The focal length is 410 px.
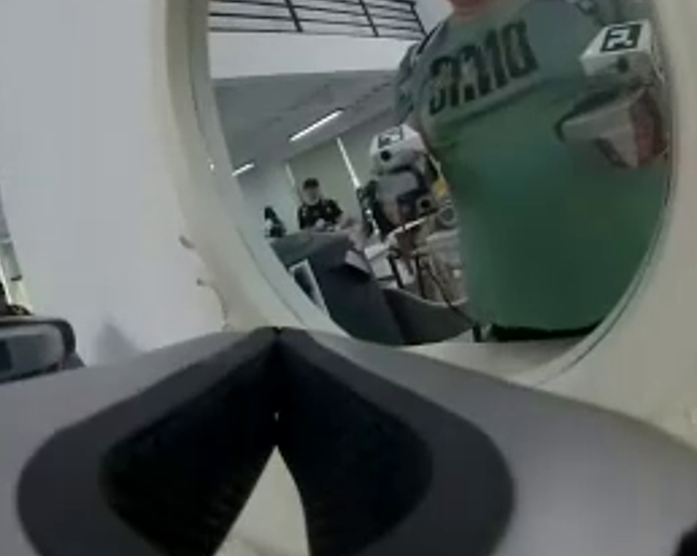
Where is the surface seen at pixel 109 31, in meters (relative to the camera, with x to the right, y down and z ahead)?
(-0.376, -0.369, 0.489)

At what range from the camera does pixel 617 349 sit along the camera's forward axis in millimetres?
276

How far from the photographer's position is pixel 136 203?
605 millimetres

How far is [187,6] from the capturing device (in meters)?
0.379

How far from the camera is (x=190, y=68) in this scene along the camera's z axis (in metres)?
0.420

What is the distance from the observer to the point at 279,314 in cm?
47.5

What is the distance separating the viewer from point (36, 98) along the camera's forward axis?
842 mm

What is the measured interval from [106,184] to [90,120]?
5.19 inches

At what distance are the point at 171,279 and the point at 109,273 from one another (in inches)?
12.32

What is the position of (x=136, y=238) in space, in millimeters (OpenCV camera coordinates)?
(-361, -51, 654)

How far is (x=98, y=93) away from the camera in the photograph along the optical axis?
57.8 centimetres

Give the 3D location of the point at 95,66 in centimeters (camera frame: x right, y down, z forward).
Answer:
(-43.8, -34.3, 55.4)

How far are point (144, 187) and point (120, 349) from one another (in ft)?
1.850

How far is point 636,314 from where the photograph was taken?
10.29 inches

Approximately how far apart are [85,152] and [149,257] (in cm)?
29.6

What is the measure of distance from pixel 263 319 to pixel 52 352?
0.867ft

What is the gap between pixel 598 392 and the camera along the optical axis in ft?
0.960
